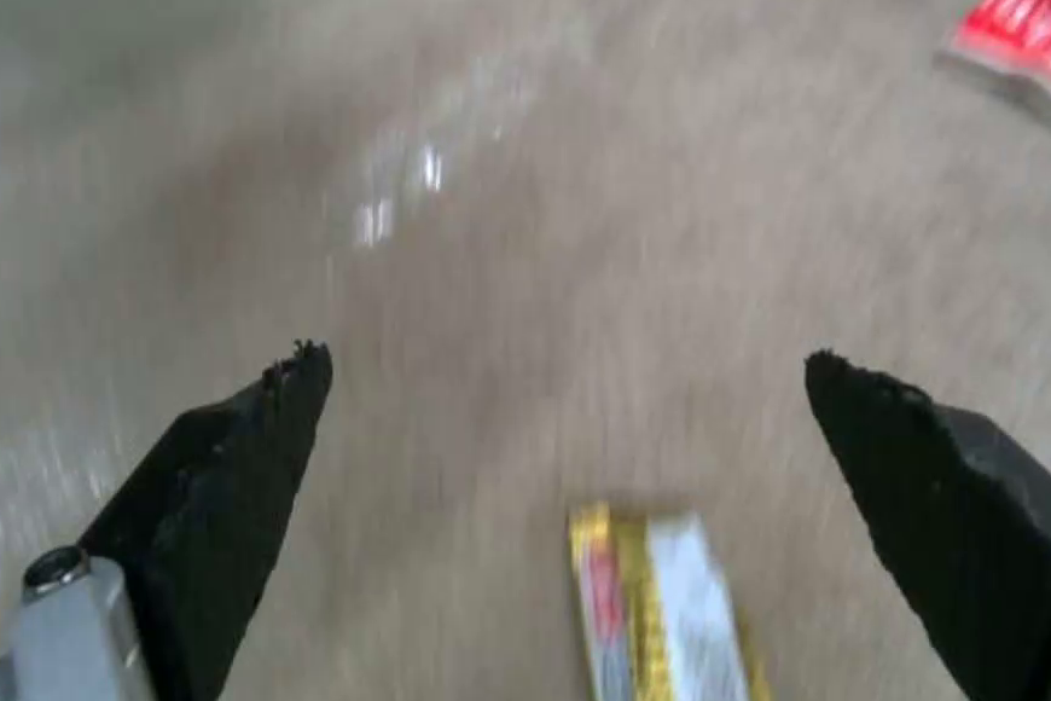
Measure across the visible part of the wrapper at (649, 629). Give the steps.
Actual size: about 6.1 cm
Edge pixels: (584, 640), (734, 616)
Size in the image = sqrt((734 - 584)^2 + (640 - 616)^2) = 152 px
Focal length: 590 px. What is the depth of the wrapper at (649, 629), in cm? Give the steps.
Distance from the camera = focal length * actual size / size in the image = 590 * 6.1 / 152 = 23.7 cm
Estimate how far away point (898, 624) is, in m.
0.253
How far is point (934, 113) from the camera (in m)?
0.434
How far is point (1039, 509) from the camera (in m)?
0.076
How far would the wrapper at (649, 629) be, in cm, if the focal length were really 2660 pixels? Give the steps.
Distance from the camera = focal length * actual size / size in the image = 2660 * 6.1 / 152 = 106.7 cm
